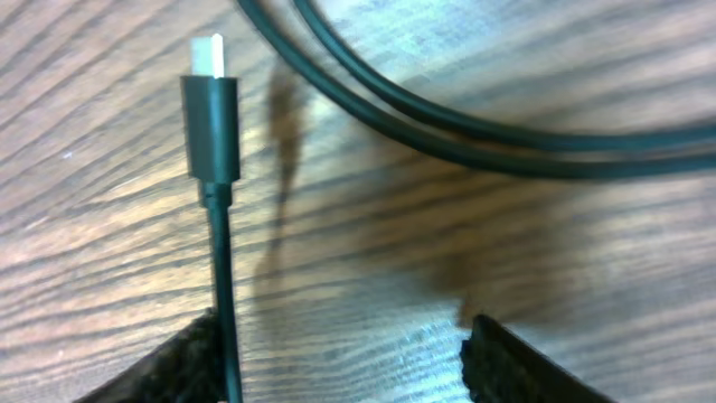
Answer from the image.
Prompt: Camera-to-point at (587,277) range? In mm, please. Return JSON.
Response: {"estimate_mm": 98}

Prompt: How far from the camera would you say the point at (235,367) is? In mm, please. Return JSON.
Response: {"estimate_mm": 90}

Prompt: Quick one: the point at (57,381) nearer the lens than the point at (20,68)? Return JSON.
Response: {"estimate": false}

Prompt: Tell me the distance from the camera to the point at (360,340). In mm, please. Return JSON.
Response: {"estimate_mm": 116}

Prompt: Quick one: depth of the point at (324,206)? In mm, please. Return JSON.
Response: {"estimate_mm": 108}

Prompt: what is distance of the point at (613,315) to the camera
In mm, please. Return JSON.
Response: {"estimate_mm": 99}

